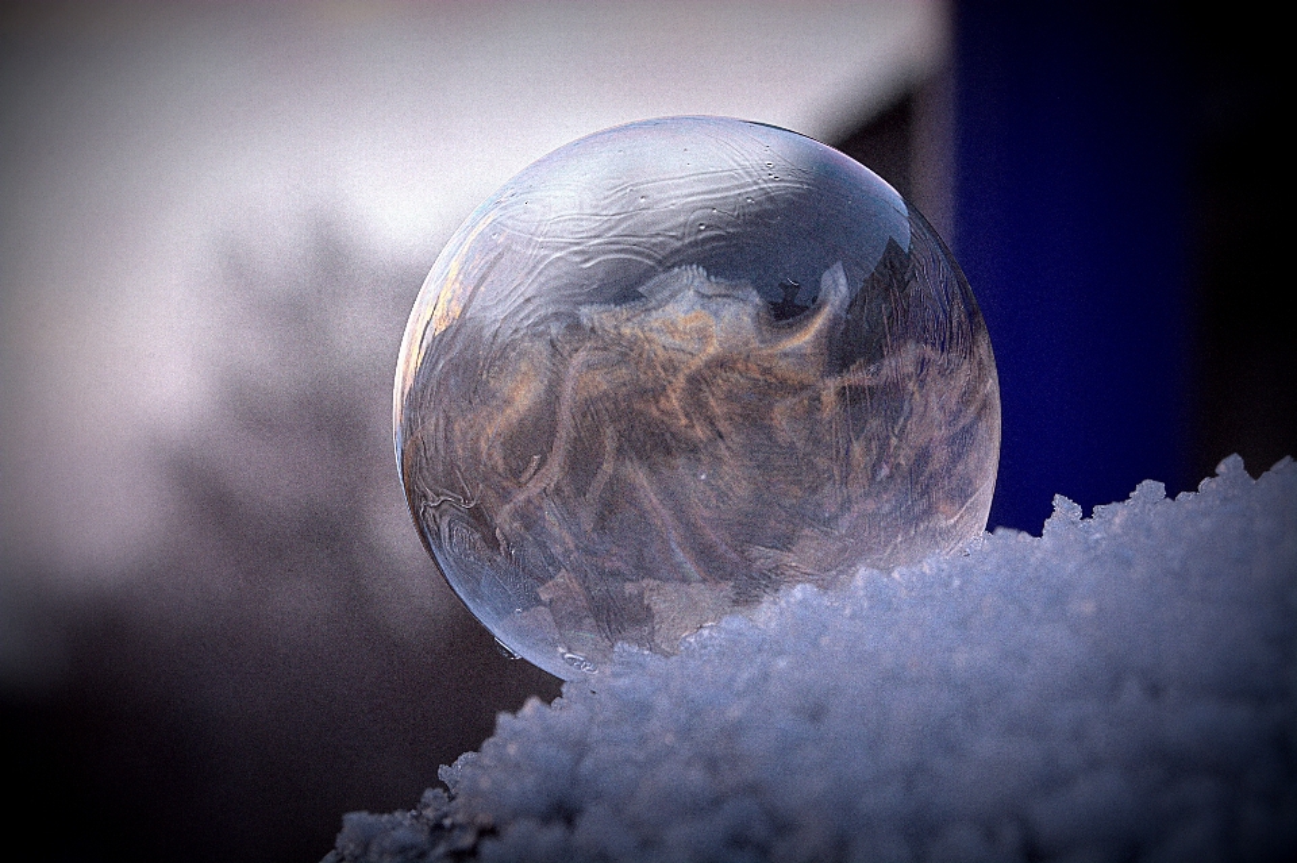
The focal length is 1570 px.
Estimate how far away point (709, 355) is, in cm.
12.7
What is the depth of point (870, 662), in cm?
10.7
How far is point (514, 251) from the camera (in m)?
0.133
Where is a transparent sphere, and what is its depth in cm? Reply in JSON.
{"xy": [687, 389], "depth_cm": 12.7}
